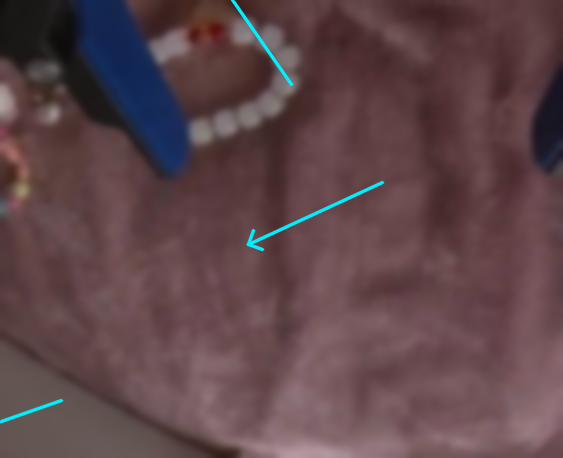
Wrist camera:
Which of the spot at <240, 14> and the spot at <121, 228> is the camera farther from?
That's the spot at <121, 228>.
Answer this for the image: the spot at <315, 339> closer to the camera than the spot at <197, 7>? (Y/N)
N
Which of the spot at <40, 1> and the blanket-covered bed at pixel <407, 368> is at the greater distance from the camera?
The blanket-covered bed at pixel <407, 368>, by depth.
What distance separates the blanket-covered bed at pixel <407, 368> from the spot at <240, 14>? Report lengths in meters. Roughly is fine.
Just about 0.18 m.
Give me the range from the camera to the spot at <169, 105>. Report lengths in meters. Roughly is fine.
I'd estimate 0.11 m.
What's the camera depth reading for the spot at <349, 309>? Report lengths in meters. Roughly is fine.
I'd estimate 0.22 m.
